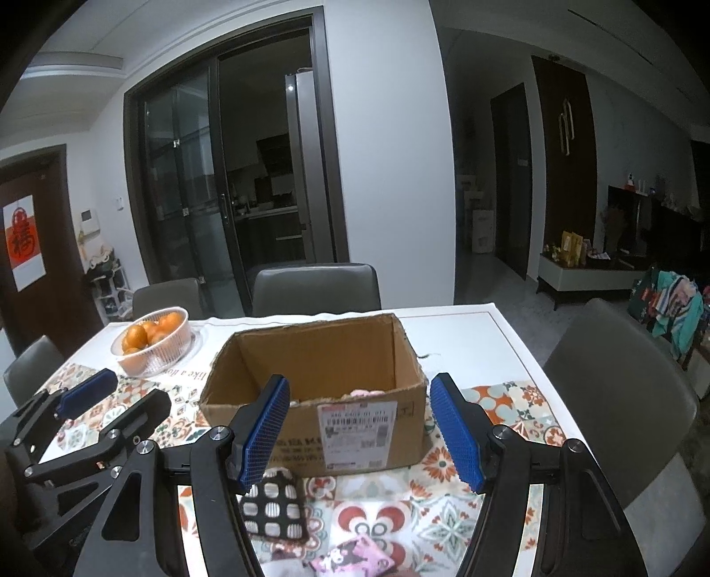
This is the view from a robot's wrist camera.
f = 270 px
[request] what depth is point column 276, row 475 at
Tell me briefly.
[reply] 253 mm, roughly.
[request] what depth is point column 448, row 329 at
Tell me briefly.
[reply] 579 mm, roughly.
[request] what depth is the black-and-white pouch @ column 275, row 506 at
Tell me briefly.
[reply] 229 mm, roughly.
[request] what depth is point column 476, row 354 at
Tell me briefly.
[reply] 490 mm, roughly.
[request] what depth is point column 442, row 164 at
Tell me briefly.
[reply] 1206 mm, roughly.
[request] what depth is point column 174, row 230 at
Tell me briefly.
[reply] 1567 mm, roughly.
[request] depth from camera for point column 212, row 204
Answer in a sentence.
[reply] It's about 1483 mm away.
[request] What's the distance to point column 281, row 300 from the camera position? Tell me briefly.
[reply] Approximately 741 mm.
